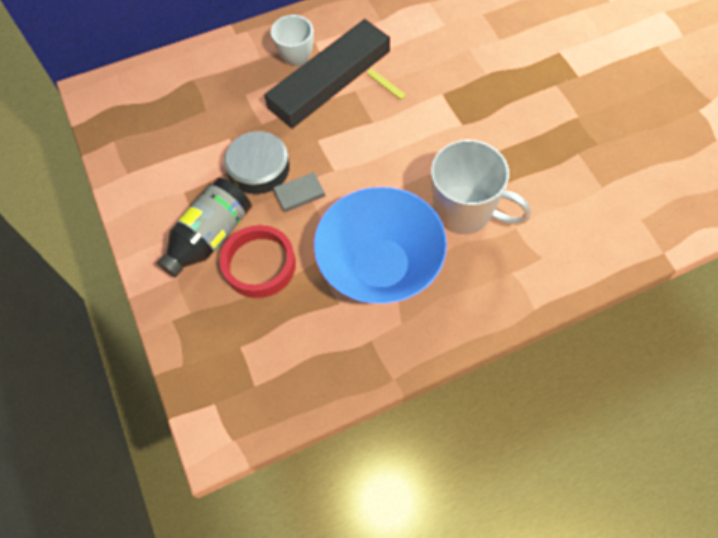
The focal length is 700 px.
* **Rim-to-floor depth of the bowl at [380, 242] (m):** 0.055 meters
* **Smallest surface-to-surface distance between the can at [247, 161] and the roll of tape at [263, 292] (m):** 0.058 meters
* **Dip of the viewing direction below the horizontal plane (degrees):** 64°
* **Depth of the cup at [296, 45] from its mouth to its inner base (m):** 0.051 meters
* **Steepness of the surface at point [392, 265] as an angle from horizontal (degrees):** 0°
